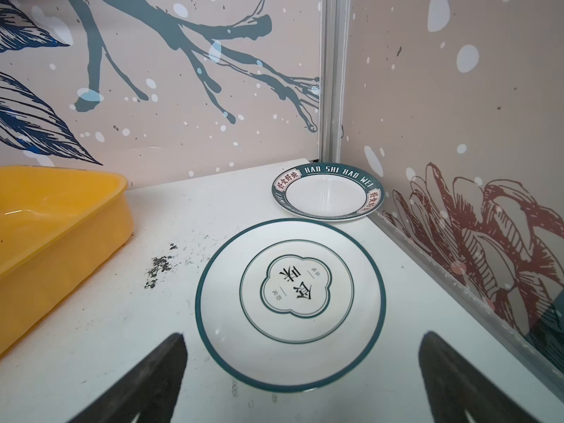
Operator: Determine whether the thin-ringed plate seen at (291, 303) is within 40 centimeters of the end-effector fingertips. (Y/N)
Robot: Y.
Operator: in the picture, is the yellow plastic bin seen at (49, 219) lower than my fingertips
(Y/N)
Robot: N.
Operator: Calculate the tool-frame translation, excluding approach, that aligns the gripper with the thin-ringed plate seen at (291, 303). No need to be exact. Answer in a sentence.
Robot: Move the gripper 1 centimeter to the left and 10 centimeters down.
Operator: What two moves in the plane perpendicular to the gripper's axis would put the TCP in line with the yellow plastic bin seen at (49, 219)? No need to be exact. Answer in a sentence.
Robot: It's 36 centimeters to the left and 8 centimeters down in the gripper's frame.
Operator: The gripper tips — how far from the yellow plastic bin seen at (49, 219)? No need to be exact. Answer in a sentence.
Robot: The yellow plastic bin lies roughly 44 centimeters from the fingertips.
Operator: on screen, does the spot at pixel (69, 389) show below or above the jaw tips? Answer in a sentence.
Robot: The spot at pixel (69, 389) appears below the jaw tips in the image.
